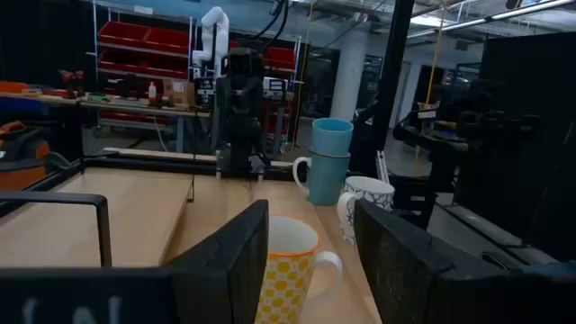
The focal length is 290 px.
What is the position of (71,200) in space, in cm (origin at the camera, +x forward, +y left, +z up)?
(16.3, 12.3, -2.0)

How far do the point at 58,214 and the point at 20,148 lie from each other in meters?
1.979

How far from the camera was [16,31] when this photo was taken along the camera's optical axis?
2976 millimetres

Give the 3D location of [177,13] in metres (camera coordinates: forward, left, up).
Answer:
(3.808, 1.475, 2.001)

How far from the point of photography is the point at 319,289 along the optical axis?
38.5cm

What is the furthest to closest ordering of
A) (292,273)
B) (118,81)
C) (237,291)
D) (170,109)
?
1. (118,81)
2. (170,109)
3. (292,273)
4. (237,291)

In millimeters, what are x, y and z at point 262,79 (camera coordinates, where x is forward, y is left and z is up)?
(578, 54, 169)

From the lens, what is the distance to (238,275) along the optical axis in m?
0.063

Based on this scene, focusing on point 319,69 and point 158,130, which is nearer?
point 158,130

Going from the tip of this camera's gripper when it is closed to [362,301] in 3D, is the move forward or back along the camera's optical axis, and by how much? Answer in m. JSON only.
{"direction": "forward", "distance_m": 0.265}

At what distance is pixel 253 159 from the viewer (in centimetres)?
77.8

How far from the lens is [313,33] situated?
4418 mm

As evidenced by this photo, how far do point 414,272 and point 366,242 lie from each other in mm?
27

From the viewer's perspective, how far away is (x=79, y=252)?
1.052 ft

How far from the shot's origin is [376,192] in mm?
474

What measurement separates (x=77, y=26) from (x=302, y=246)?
4264mm

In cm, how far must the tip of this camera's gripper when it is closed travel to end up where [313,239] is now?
20.6

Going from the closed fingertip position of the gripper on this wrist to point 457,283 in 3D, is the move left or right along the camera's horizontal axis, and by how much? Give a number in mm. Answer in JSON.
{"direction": "right", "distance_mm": 21}

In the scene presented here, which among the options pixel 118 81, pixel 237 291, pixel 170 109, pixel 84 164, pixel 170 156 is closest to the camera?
pixel 237 291

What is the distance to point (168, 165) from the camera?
0.749m

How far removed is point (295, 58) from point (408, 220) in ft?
12.648

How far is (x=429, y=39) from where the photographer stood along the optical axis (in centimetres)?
412.6

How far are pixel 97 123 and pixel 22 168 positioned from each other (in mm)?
1901

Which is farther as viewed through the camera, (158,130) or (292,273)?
(158,130)

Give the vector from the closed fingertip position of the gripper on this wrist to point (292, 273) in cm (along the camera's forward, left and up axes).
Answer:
(16.4, 0.7, -8.3)

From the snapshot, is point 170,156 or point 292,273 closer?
point 292,273
